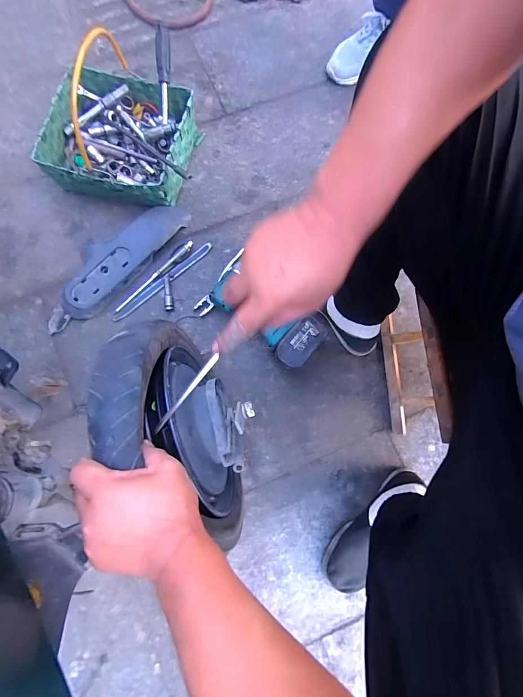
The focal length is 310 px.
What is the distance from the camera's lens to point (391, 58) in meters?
0.228

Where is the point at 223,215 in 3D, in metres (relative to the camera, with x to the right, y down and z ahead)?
(-0.097, -0.339, 0.800)

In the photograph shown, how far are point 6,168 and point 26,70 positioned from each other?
1.008 ft

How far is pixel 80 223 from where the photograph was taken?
2.590 feet

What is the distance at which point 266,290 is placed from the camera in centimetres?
27.7

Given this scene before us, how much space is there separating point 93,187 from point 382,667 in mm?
946

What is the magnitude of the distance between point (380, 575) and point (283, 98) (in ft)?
3.621

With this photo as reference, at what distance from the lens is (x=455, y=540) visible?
0.310 meters

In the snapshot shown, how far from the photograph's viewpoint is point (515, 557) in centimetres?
28.2

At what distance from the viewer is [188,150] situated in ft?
2.566

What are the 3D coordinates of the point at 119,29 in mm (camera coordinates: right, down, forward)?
(-428, -960, 943)

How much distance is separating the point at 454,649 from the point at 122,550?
280mm

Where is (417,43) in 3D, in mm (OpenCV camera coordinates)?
(109, -214, 220)

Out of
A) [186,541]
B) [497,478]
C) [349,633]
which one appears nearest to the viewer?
[186,541]

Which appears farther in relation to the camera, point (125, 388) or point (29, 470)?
point (29, 470)

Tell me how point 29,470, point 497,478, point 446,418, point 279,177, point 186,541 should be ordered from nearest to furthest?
point 186,541
point 497,478
point 29,470
point 446,418
point 279,177

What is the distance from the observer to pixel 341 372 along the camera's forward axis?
28.37 inches

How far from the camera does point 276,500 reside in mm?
660

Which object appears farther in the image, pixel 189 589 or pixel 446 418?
pixel 446 418

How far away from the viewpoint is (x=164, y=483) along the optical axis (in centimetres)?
29.9

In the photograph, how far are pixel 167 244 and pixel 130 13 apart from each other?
774 mm

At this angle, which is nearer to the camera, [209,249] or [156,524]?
[156,524]

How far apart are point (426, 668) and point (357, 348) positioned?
0.530 meters
